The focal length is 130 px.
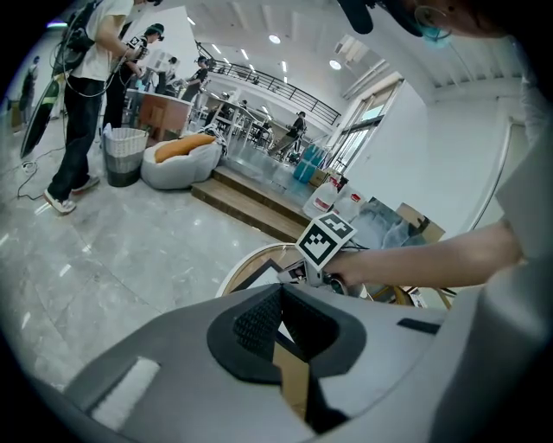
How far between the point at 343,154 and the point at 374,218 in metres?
3.987

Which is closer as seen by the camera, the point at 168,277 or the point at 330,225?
the point at 330,225

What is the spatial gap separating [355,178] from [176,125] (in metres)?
2.997

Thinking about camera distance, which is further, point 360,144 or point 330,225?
point 360,144

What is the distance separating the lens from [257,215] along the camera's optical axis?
120.9 cm

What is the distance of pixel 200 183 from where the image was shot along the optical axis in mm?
1122

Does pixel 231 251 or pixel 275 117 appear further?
pixel 275 117

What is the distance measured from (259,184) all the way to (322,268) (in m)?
1.525

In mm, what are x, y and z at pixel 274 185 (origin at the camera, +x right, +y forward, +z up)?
(-55, 1680, 446)

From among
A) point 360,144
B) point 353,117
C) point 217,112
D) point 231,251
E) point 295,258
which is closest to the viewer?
point 295,258

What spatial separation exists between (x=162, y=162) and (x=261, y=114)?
276.44 inches

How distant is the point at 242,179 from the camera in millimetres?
1460

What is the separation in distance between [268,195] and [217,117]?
74.97 inches

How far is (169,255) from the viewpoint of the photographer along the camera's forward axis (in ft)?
1.938

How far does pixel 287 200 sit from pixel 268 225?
0.593 meters

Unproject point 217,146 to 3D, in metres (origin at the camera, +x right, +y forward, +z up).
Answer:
(-0.590, 1.097, 0.704)

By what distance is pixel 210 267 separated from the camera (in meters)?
0.686

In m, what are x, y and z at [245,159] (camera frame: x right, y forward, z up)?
(-0.513, 1.913, 0.942)

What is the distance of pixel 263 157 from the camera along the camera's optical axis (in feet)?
10.255

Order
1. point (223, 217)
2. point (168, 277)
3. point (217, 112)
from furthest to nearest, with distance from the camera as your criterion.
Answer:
point (217, 112), point (223, 217), point (168, 277)

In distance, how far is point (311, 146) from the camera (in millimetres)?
2605

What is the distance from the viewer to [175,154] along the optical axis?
828 mm

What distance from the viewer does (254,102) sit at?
542.1cm
